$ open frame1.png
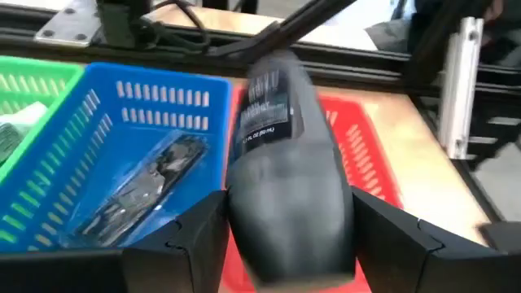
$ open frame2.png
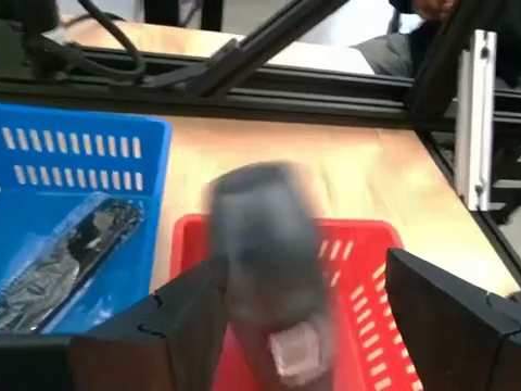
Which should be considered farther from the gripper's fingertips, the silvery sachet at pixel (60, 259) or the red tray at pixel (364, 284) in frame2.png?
silvery sachet
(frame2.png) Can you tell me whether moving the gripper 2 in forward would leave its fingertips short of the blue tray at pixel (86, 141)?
Yes.
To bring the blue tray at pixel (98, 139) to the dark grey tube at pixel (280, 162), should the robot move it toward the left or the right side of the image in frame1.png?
right
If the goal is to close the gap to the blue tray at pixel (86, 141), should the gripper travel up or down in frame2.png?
up
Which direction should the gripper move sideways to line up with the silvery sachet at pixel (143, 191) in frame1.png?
left
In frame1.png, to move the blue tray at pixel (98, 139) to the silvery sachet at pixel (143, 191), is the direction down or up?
down
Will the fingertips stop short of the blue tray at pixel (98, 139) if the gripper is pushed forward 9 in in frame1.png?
No.
